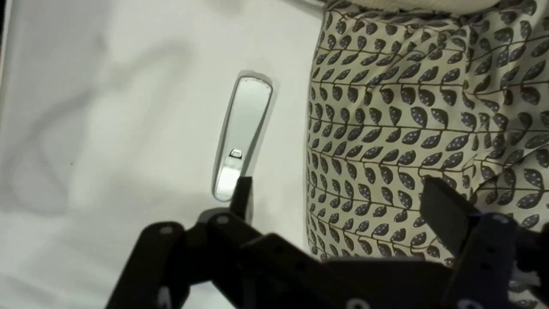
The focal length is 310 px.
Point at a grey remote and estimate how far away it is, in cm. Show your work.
Pixel: (242, 133)
Endpoints: (221, 202), (260, 74)
Span in pixels = √((260 − 221)² + (202 − 74)²) = 134 px
Real span ≈ 18.0 cm
Distance = focal length × real span / span in pixels = 310 × 18.0 / 134 = 41.6 cm
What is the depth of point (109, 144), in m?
0.39
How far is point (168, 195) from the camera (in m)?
0.42
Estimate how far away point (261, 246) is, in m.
0.09
